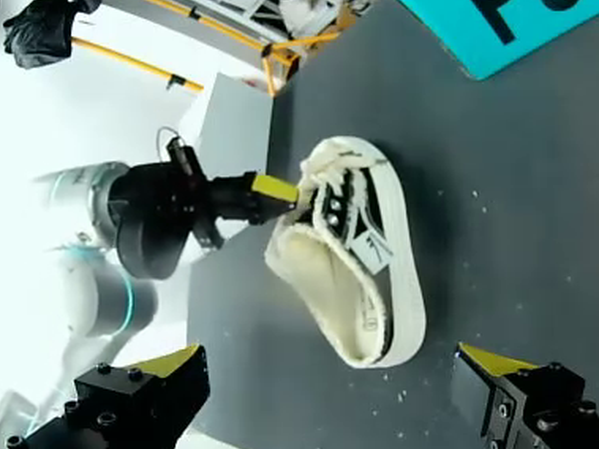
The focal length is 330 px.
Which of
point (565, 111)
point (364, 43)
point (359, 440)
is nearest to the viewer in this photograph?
point (565, 111)

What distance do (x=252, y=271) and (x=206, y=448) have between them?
146.2 centimetres

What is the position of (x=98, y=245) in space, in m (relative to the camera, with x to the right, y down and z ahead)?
(-0.223, 0.021, 0.322)

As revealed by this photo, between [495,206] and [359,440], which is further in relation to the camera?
[359,440]

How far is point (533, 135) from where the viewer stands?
0.221 m

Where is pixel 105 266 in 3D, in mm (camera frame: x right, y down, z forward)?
(-238, 48, 357)

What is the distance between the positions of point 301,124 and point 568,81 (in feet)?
1.390

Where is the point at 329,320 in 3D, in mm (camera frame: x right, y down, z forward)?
(26, 87, 294)

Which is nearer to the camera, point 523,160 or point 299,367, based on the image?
point 523,160

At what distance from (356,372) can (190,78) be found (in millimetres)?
2361

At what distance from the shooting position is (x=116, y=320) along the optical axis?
0.359 metres

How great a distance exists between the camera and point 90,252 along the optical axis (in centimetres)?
34.0

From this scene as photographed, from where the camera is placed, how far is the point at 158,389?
0.249 ft

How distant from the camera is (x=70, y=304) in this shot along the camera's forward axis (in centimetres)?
31.4

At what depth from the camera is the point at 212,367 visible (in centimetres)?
60.7

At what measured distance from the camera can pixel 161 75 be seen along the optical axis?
1.381 meters

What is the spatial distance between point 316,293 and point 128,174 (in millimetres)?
225

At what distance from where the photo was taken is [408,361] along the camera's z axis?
10.65 inches

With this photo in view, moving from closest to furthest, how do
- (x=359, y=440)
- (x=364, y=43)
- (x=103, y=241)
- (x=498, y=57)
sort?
(x=498, y=57) < (x=359, y=440) < (x=103, y=241) < (x=364, y=43)

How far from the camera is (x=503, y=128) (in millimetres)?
248

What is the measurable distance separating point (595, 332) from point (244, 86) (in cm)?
69.3

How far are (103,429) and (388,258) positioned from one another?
0.258 meters

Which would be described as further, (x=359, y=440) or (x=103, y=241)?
(x=103, y=241)
